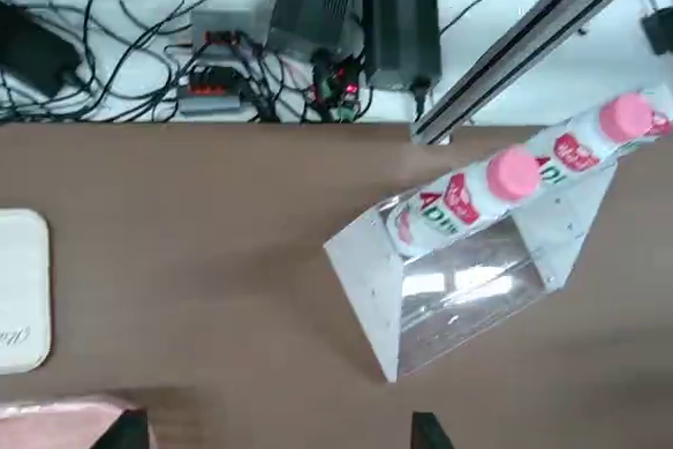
### Sweeping your eyes across from the left edge, would the bottle at column 451, row 208 be seen before or after the midpoint?
after

### If the photo were rotated a quarter turn counterclockwise, would the bottle at column 451, row 208 end up nearer the top or bottom?
top

